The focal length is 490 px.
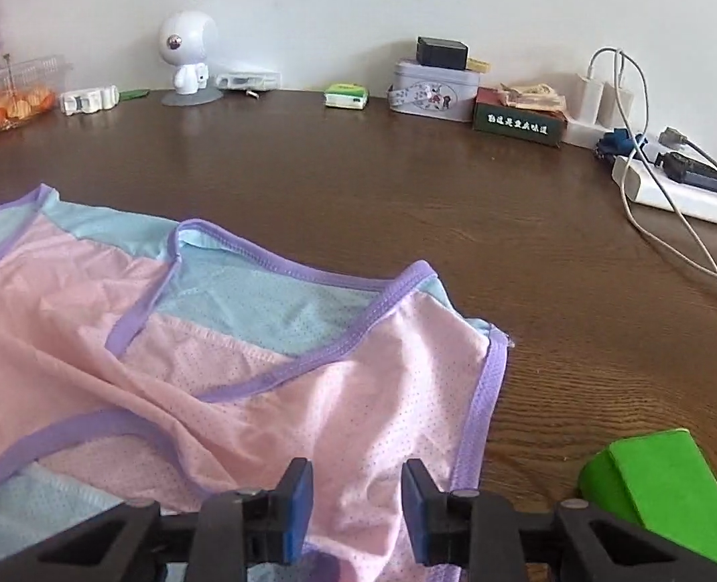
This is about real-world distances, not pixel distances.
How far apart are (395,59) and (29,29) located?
0.664 meters

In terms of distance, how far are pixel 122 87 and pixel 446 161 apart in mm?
582

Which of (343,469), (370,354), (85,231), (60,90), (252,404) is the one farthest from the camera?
(60,90)

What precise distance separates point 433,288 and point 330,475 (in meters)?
0.136

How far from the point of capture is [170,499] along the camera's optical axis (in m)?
0.166

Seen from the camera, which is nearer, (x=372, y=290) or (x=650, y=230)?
(x=372, y=290)

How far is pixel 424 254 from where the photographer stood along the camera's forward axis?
32.3cm

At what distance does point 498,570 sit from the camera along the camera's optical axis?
2.46 inches

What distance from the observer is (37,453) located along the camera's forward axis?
6.90 inches

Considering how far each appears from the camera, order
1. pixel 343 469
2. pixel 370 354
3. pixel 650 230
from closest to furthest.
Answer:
pixel 343 469 < pixel 370 354 < pixel 650 230

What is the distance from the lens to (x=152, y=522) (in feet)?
0.250

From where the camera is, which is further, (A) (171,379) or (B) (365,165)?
(B) (365,165)

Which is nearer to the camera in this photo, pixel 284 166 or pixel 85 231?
pixel 85 231

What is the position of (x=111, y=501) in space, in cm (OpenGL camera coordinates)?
(-9.6, -7.8, -16.2)

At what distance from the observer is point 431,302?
25.6 cm

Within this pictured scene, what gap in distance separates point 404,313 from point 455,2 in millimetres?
510

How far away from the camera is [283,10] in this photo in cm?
61.4

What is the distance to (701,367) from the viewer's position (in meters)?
0.250

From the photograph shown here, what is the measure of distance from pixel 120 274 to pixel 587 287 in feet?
0.974

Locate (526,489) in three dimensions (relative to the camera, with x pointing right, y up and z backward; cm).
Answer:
(6.9, -7.9, -18.3)

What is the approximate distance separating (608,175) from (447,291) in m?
0.321

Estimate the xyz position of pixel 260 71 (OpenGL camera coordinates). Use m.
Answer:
(-0.140, 0.322, -0.668)

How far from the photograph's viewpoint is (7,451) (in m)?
0.174
